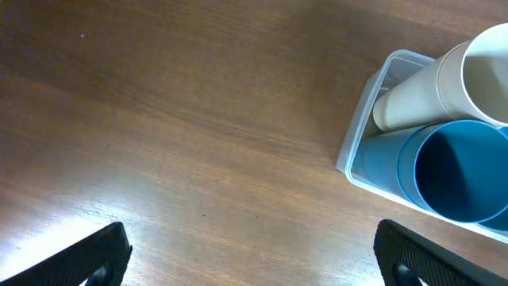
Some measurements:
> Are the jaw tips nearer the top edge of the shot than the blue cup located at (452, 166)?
no
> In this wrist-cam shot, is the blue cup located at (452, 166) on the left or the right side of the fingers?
right
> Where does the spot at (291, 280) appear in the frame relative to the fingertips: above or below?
below
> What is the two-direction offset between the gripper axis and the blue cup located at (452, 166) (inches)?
8.8 right and 3.0 down
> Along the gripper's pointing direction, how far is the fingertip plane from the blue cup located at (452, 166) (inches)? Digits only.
6.9
